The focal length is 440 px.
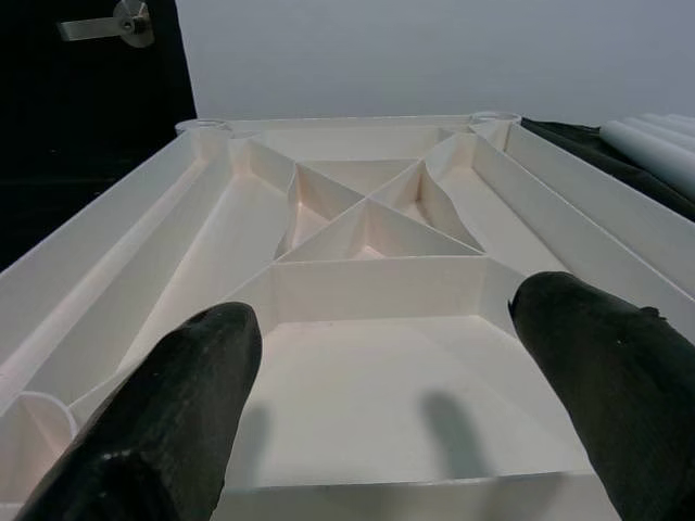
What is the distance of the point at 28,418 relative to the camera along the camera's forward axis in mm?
123

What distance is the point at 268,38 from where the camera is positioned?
1.577 ft

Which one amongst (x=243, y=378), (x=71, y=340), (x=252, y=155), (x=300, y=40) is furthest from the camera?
(x=300, y=40)

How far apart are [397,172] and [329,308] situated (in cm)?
14.4

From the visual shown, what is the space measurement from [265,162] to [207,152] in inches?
1.77

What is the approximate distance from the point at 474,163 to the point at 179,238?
24.7cm

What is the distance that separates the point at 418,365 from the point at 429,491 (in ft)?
0.247

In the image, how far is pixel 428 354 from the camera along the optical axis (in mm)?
182

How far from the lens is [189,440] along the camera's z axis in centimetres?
6.4

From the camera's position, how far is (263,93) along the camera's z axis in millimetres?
504

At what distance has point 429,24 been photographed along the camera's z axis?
1.585 feet

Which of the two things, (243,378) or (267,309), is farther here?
(267,309)

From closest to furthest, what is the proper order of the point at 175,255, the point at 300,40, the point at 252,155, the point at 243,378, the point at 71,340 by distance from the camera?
1. the point at 243,378
2. the point at 71,340
3. the point at 175,255
4. the point at 252,155
5. the point at 300,40

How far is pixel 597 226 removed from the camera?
21.7cm

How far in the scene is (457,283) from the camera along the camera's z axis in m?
0.195

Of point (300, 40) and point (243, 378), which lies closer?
point (243, 378)

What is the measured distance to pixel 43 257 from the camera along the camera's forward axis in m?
0.170

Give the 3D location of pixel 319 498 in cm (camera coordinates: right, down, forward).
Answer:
(-0.7, 5.4, 9.8)

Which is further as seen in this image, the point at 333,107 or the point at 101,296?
the point at 333,107

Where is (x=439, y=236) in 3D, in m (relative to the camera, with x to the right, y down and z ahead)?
(0.043, -0.011, 0.220)

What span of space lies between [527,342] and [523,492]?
0.115 feet

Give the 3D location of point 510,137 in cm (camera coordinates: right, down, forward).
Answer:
(13.1, -10.1, 36.5)

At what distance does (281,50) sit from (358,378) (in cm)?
42.7
